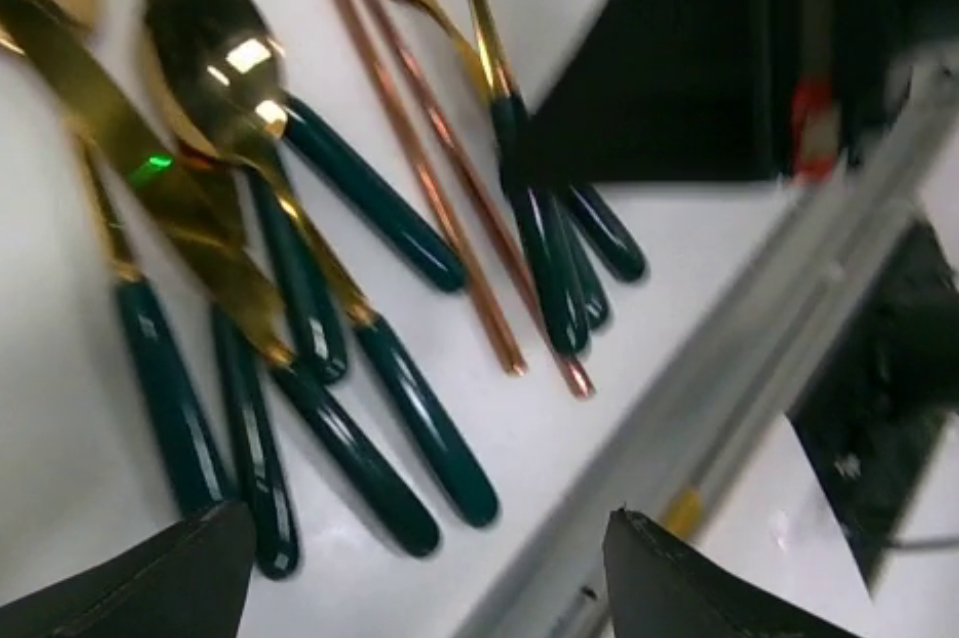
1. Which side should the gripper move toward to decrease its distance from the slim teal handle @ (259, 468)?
left
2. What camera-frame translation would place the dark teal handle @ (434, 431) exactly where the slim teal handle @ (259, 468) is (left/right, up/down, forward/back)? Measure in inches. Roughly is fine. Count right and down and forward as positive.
-2, 0, -1
